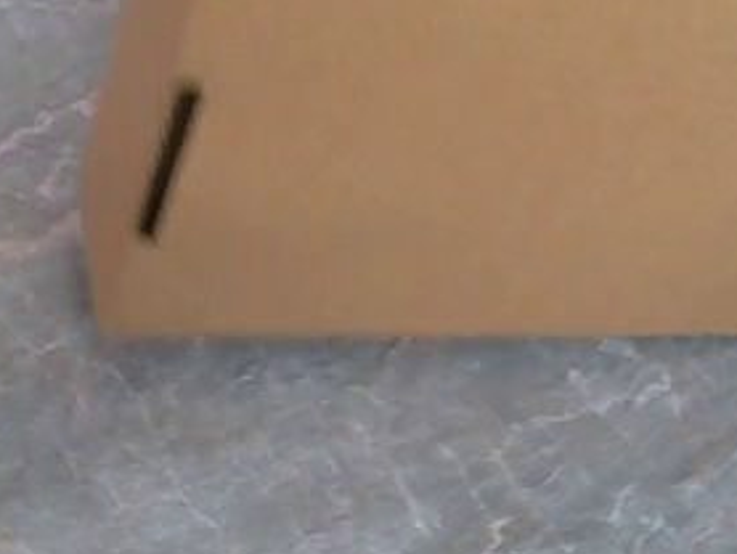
(1) Of pixel (x=102, y=277) and pixel (x=345, y=59), which one is farther from the camera?
(a) pixel (x=102, y=277) (b) pixel (x=345, y=59)
Solution: a
(2) Of pixel (x=9, y=542) and pixel (x=277, y=417), which one is farther from the camera?
(a) pixel (x=277, y=417) (b) pixel (x=9, y=542)
Solution: a
(3) Of pixel (x=178, y=388) and pixel (x=404, y=194), which one is farther from the camera?
(a) pixel (x=404, y=194) (b) pixel (x=178, y=388)
Solution: b
